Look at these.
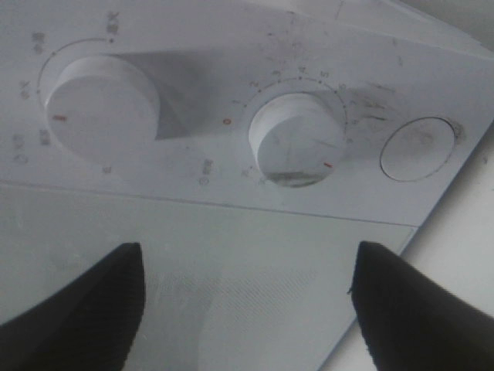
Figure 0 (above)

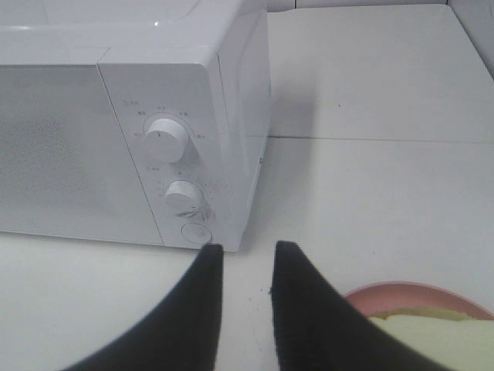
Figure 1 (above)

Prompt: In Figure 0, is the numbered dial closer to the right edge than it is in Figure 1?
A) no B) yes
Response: B

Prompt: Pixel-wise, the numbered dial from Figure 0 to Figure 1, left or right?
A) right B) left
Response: B

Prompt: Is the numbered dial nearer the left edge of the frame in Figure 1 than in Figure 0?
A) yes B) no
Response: A

